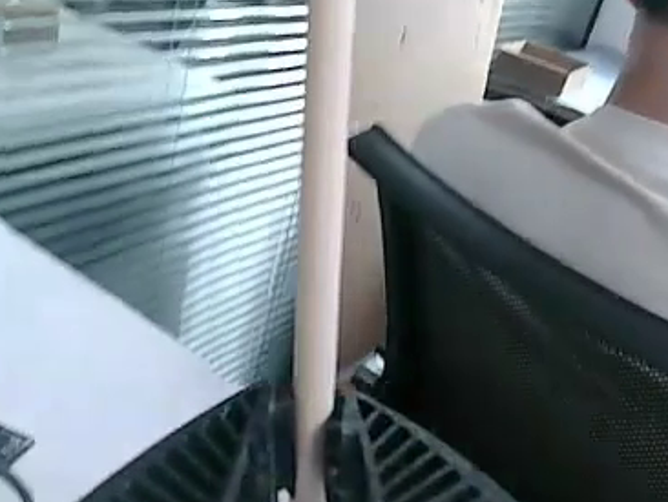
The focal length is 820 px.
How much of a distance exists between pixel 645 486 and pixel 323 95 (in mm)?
490

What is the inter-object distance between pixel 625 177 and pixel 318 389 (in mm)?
449

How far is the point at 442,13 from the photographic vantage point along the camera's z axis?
47.68 inches

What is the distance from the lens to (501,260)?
51.3 cm

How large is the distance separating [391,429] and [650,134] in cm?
48.7

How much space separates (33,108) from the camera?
0.89 meters

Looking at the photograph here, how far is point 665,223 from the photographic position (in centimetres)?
51.3

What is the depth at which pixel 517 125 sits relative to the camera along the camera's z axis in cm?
60.1

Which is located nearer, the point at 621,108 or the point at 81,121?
the point at 621,108

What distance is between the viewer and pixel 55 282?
636 millimetres

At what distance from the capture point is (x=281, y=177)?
124.3 cm

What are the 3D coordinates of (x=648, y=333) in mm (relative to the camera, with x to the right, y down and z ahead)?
(179, 47, 466)

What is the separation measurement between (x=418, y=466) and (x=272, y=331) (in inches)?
50.07

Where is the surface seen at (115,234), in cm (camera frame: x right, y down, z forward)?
(-27.4, -2.1, 104.0)

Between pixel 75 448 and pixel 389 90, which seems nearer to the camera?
pixel 75 448

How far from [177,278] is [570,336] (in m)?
0.74

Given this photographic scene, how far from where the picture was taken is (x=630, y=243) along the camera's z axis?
518 millimetres

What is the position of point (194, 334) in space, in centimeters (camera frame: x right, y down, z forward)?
(-20.9, 12.6, 122.9)

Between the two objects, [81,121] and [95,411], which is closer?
[95,411]

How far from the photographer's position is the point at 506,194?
1.863 ft

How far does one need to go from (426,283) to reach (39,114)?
51.8 cm
